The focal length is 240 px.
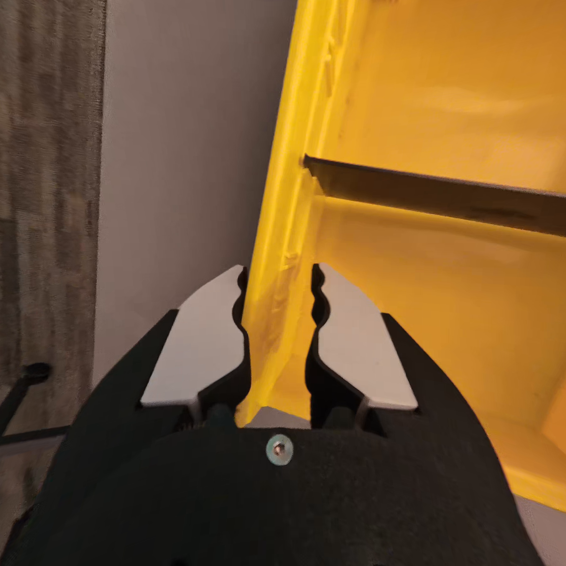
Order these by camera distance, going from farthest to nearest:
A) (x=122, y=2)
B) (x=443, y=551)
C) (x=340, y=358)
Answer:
1. (x=122, y=2)
2. (x=340, y=358)
3. (x=443, y=551)

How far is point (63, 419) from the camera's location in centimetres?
136.1

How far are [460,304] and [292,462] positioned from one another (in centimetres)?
17.4

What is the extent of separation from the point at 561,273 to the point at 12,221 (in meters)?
1.971

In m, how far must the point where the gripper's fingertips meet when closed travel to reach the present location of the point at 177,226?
0.125

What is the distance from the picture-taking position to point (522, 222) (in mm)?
135

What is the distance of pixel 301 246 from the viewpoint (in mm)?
149

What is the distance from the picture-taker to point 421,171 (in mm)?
165

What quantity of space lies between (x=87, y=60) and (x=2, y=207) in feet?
2.885

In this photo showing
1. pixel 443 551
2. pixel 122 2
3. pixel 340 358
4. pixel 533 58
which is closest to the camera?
pixel 443 551

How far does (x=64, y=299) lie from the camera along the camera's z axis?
4.064ft

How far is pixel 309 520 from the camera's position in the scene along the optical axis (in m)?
0.040

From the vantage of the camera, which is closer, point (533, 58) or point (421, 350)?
point (421, 350)

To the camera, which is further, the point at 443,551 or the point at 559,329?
the point at 559,329

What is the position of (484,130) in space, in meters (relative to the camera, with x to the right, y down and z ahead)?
(0.130, -0.099, 0.154)

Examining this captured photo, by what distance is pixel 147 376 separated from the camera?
68mm

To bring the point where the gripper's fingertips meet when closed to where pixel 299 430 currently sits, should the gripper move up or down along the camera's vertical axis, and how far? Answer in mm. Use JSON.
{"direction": "down", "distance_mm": 41}

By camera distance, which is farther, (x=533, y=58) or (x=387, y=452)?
(x=533, y=58)

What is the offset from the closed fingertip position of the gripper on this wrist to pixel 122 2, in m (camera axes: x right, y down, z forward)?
(-0.132, -0.224, 0.053)

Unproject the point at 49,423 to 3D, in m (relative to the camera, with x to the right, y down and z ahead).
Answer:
(-1.368, 0.824, 1.393)

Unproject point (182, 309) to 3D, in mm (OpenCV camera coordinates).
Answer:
(-39, 10, 92)

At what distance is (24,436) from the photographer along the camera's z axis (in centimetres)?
87.8

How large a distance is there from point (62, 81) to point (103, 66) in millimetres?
231

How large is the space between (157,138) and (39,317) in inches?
65.71

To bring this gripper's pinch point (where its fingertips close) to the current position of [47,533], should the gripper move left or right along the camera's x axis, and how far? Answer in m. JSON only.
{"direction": "left", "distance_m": 0.040}

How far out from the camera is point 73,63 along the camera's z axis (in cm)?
104.3

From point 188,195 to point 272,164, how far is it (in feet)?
0.452
